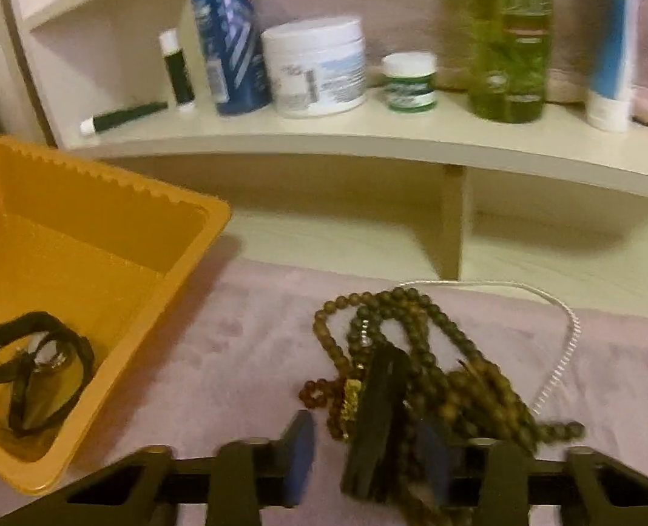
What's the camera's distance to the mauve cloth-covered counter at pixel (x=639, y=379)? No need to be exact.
About 203 mm.
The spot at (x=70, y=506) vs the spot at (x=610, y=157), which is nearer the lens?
The spot at (x=70, y=506).
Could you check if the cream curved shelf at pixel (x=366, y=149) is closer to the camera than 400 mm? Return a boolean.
True
